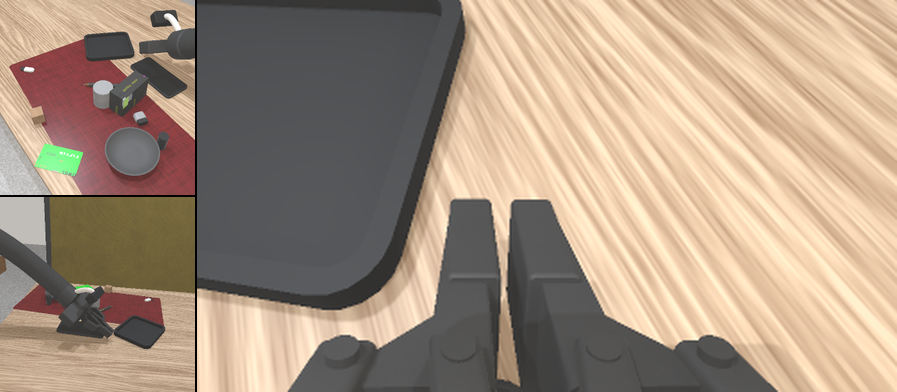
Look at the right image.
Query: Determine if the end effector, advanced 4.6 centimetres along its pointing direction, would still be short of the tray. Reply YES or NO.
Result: YES.
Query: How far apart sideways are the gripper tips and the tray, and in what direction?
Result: 8.6 centimetres left.
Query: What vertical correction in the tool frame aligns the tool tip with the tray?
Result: 0.7 centimetres up.
